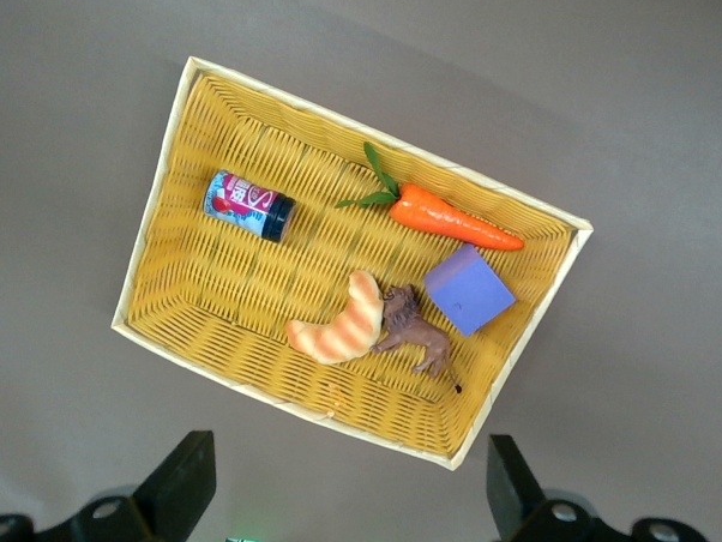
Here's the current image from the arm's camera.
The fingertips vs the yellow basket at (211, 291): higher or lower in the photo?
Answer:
In the photo, the fingertips appear lower than the yellow basket at (211, 291).
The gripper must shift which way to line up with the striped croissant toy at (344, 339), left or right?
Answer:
Confirmed: left.
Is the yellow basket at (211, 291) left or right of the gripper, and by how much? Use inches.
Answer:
That's 7.1 in to the left.
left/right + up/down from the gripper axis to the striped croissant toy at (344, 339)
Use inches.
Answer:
The gripper should go 1.2 in to the left and 1.8 in down.
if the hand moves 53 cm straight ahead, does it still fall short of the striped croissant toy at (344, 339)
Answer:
No.
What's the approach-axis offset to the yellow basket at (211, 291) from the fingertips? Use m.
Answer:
0.352 m from the fingertips.
